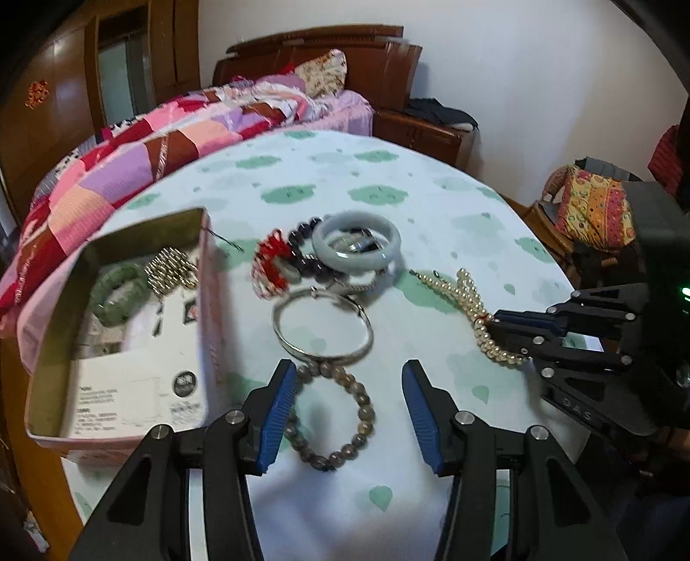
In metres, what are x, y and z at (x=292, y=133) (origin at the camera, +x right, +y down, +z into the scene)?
(-0.106, -0.312, 0.427)

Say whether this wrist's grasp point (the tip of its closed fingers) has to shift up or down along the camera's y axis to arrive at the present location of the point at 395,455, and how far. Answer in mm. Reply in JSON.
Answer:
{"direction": "down", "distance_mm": 52}

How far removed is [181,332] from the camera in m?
0.167

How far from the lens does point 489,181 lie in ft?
4.789

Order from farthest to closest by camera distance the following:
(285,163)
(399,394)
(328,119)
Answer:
(328,119), (285,163), (399,394)

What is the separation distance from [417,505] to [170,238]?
28.9 cm

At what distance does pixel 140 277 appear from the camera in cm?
18.1

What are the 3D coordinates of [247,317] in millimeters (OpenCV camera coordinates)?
(-75, 15, 187)

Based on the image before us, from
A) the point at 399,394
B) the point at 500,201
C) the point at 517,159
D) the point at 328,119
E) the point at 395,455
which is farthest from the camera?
the point at 517,159

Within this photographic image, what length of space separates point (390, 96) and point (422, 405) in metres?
1.679

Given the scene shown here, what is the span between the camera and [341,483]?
0.374ft

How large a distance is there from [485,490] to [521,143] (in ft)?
5.932

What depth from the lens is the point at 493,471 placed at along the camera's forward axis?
49 mm

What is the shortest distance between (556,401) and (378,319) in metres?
0.133

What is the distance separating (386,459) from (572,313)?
0.154 meters

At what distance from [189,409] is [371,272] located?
17.3cm

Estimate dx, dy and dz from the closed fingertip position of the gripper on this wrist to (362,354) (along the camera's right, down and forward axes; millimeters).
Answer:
(10, 3, 42)

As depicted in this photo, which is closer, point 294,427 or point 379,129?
point 294,427

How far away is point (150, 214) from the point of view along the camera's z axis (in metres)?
0.267

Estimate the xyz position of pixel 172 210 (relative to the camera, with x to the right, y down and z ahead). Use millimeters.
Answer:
(-227, -113, 276)

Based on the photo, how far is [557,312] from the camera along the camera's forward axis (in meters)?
0.141

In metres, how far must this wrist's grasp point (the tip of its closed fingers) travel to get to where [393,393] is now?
0.044

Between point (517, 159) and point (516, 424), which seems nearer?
point (516, 424)

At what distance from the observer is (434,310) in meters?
0.199

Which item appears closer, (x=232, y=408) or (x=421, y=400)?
(x=421, y=400)

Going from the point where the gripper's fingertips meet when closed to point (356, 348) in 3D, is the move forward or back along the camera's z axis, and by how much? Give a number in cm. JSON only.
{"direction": "forward", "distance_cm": 4.5}

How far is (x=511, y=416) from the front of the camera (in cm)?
13.8
